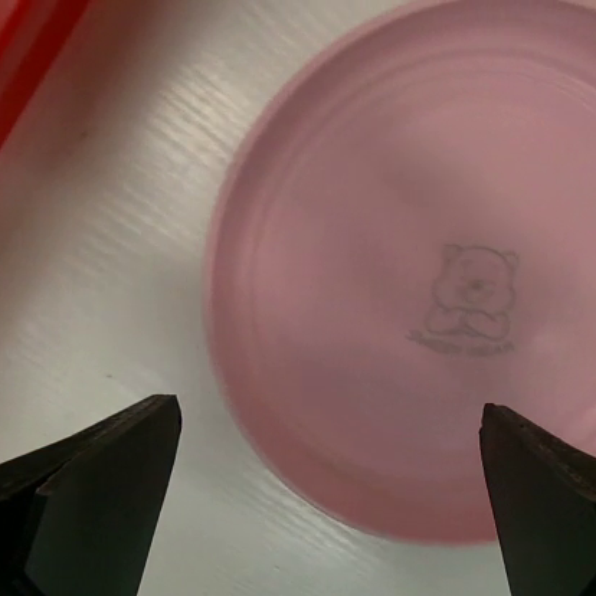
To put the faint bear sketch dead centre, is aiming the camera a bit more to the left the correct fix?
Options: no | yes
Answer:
no
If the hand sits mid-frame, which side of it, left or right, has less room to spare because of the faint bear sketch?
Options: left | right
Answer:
right
